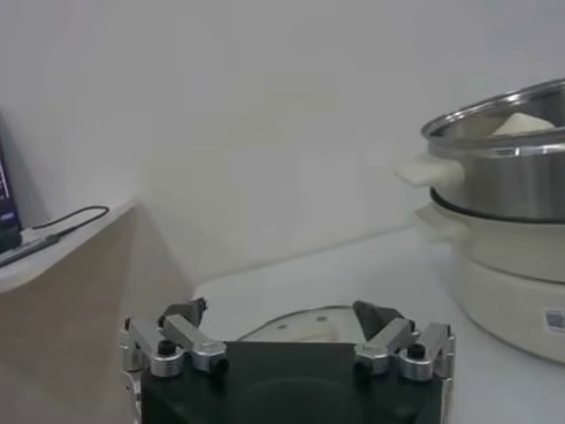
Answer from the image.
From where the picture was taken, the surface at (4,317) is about 79.4 centimetres away.
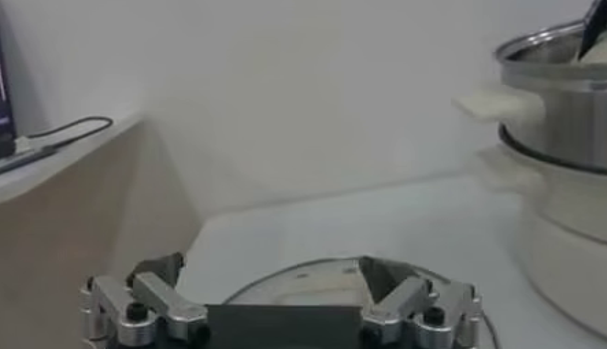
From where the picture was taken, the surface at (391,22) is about 65.4 centimetres away.
